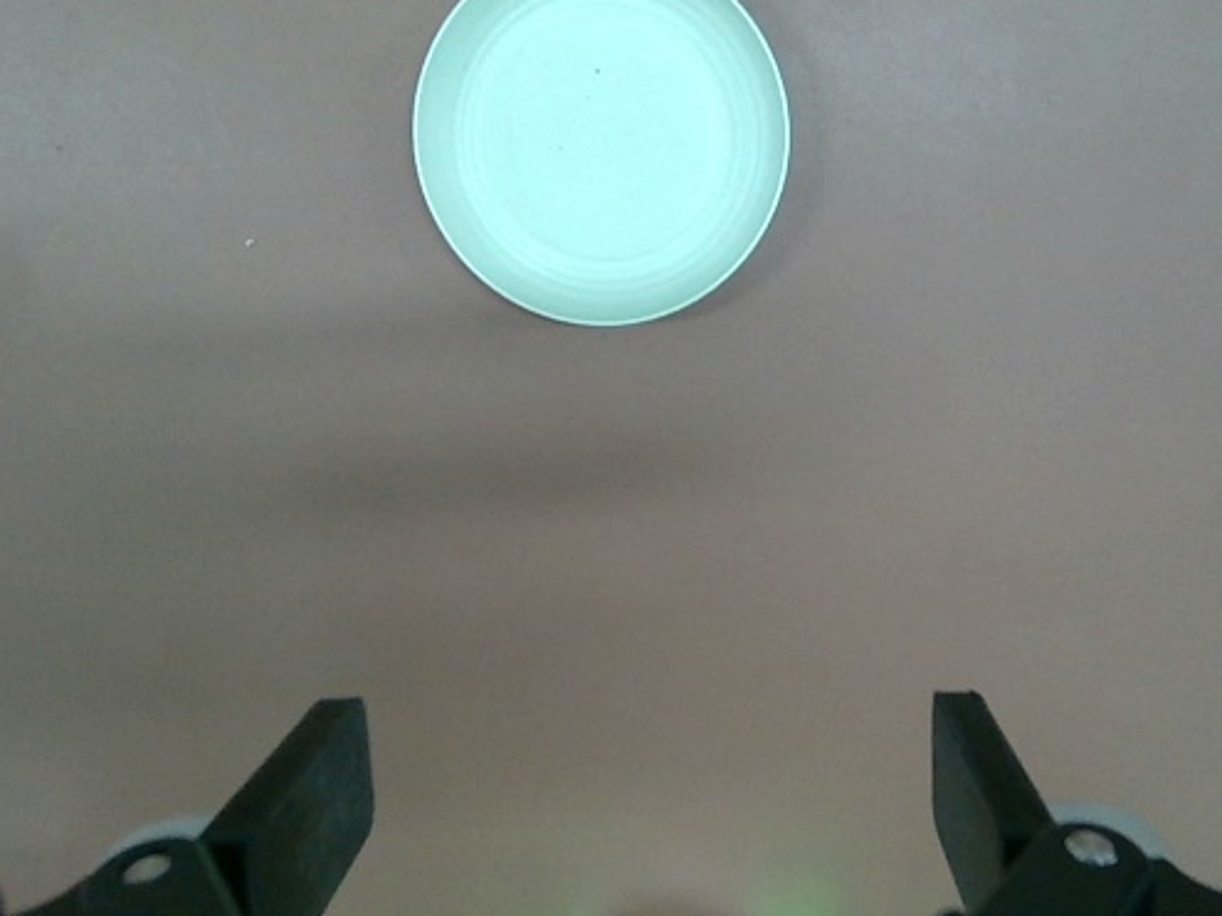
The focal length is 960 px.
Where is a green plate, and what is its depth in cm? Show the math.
Pixel: (603, 132)
Endpoints: (413, 133), (791, 133)
Apparent size = 791 - 413 = 378 px
Real size ~ 22.6 cm
Depth = focal length * real size / apparent size = 960 * 22.6 / 378 = 57.4 cm
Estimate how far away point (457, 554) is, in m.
0.650
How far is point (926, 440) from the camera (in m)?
0.623
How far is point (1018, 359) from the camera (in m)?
0.610
